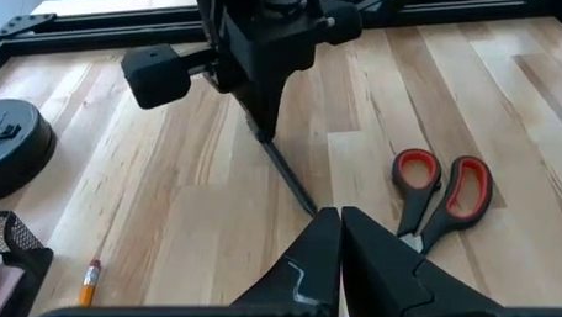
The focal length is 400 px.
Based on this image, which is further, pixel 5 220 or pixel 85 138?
pixel 85 138

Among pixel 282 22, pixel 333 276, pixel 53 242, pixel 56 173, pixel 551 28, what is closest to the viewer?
pixel 333 276

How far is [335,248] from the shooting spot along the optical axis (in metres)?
0.078

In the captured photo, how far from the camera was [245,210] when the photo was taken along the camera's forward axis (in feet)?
1.052

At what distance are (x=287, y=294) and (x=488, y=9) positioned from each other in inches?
21.97

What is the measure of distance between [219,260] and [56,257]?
0.125 m

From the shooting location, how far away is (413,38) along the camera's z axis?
0.489 m

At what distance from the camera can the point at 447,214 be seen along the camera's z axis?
283 mm

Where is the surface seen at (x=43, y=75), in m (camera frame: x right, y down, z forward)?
(-0.291, -0.102, 0.511)

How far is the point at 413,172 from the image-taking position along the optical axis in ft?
1.048

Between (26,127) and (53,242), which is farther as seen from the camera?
(26,127)

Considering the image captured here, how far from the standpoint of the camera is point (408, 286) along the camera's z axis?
0.063m

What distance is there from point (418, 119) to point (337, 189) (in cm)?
11.9

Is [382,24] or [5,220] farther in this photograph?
[382,24]

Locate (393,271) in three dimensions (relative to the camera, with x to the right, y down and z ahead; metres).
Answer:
(0.020, 0.020, 0.068)

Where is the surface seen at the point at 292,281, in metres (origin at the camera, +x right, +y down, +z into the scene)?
(0.002, 0.020, 0.066)

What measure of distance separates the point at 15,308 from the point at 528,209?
0.370 metres

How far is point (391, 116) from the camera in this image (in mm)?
384

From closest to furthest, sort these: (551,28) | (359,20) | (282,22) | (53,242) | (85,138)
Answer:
(282,22) < (359,20) < (53,242) < (85,138) < (551,28)

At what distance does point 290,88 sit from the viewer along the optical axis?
1.434 feet

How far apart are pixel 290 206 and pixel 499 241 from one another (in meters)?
0.157

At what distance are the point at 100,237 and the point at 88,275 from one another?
3.7 cm

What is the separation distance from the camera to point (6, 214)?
27.3cm
